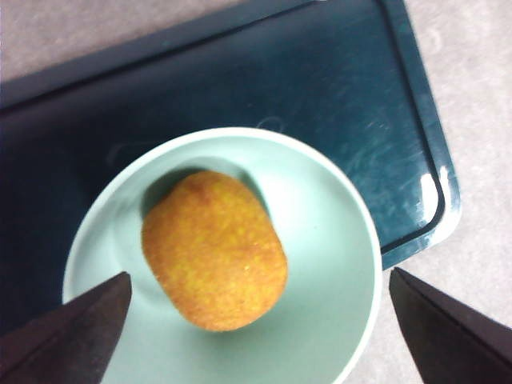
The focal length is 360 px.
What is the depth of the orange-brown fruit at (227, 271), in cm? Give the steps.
Real size ≈ 6.5 cm
Edges: (174, 188), (258, 318)
Size in the image = √((258 - 174)² + (318 - 188)²) = 155 px
Distance from the camera = focal length · real size / size in the image = 360 · 6.5 / 155 = 15.1 cm
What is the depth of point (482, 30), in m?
0.228
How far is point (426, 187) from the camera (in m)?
0.221
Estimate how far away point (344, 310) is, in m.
0.163
